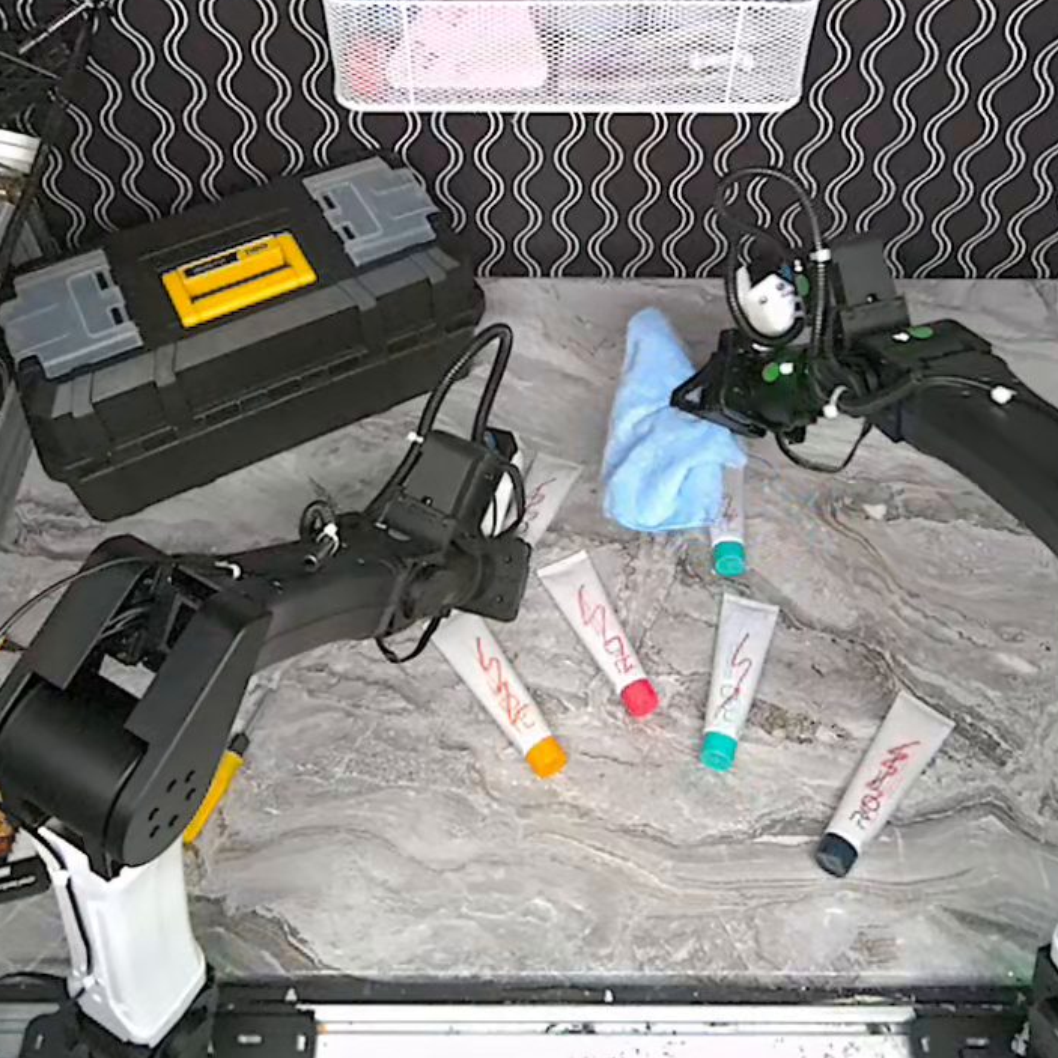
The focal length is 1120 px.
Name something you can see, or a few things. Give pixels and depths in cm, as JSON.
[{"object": "white tube dark blue cap", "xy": [917, 730], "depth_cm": 91.2}, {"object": "white tube teal cap", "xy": [742, 635], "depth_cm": 95.3}, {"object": "white tube orange cap", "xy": [470, 641], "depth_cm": 94.7}, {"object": "black toolbox yellow latch", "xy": [243, 334], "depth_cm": 96.3}]
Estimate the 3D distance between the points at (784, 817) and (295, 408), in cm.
53.4
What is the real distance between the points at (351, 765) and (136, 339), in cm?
39.5
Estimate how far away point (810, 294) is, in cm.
78.2
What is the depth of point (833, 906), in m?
0.833
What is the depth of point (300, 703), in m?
0.932
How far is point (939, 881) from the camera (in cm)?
84.1
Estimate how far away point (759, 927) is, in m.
0.822
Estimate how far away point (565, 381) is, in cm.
115.3
